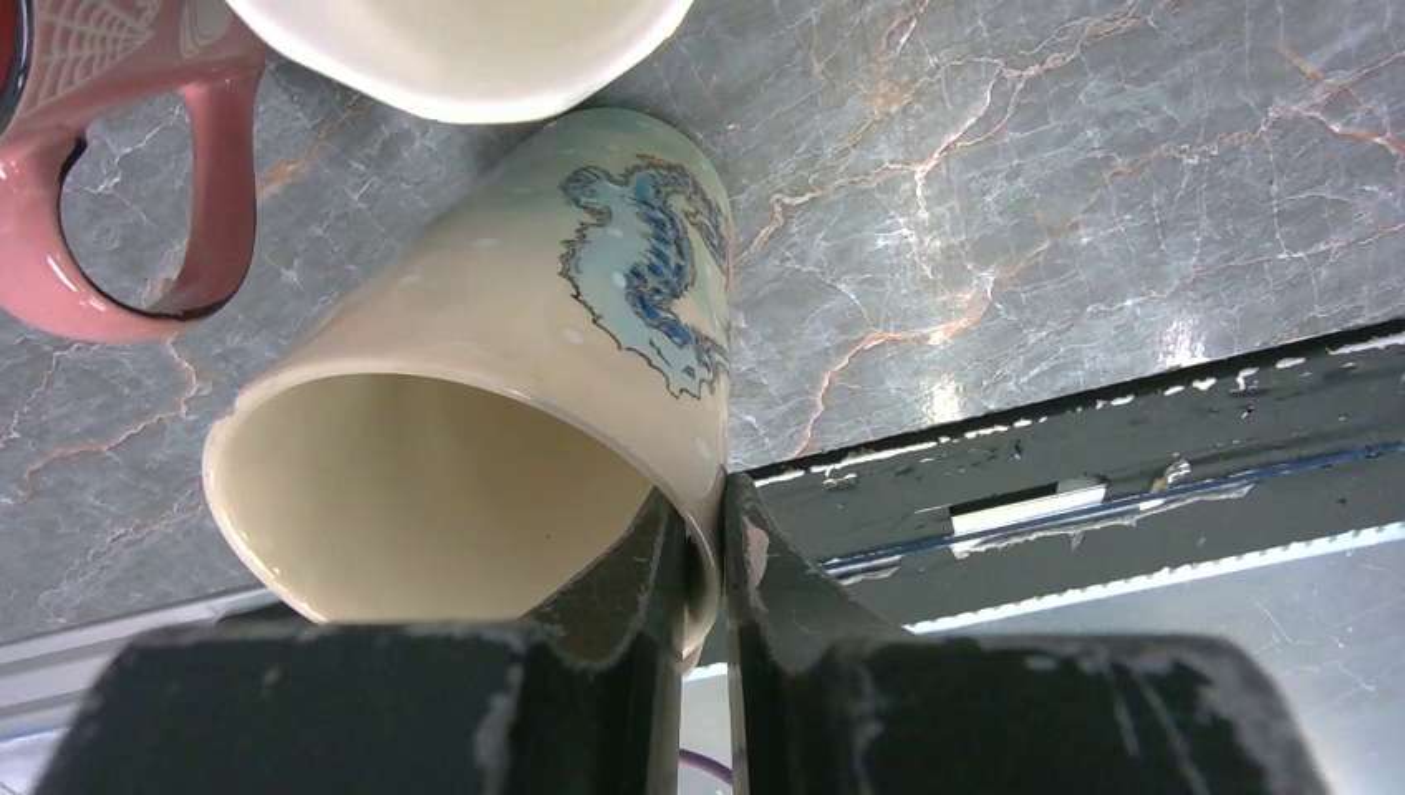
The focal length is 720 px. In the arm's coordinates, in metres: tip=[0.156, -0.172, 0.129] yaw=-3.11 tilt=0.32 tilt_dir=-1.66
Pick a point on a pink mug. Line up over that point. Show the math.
Pink mug: pixel (105, 53)
Spot straight below the gripper: (692, 266)
Gap right in the image: about -0.096 m
Gap up in the image: about 0.081 m
Image right, in the arm's axes = (cos(yaw), sin(yaw)) = (cos(-3.11), sin(-3.11)) = (-1.000, -0.032)
Image up, in the arm's axes = (-sin(yaw), cos(yaw)) = (0.032, -1.000)
Move = gap right * image right + gap up * image up = -0.096 * (-1.000, -0.032) + 0.081 * (0.032, -1.000) = (0.099, -0.078) m
New position = tip + move = (0.156, -0.172) + (0.099, -0.078) = (0.255, -0.250) m
Distance to move = sqrt(0.099^2 + (-0.078)^2) = 0.126 m
Lined up already (within 0.02 m)? 0.126 >= 0.02, so no
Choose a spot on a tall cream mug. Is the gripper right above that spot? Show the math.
Tall cream mug: pixel (441, 456)
Spot straight below the gripper: (692, 266)
Gap right in the image: about -0.064 m
Gap up in the image: about -0.010 m
Image right, in the arm's axes = (cos(yaw), sin(yaw)) = (cos(-3.11), sin(-3.11)) = (-1.000, -0.032)
Image up, in the arm's axes = (-sin(yaw), cos(yaw)) = (0.032, -1.000)
Move = gap right * image right + gap up * image up = -0.064 * (-1.000, -0.032) + (-0.010) * (0.032, -1.000) = (0.064, 0.012) m
New position = tip + move = (0.156, -0.172) + (0.064, 0.012) = (0.220, -0.160) m
Distance to move = sqrt(0.064^2 + 0.012^2) = 0.065 m
Lined up (within 0.02 m)? 0.065 >= 0.02, so no
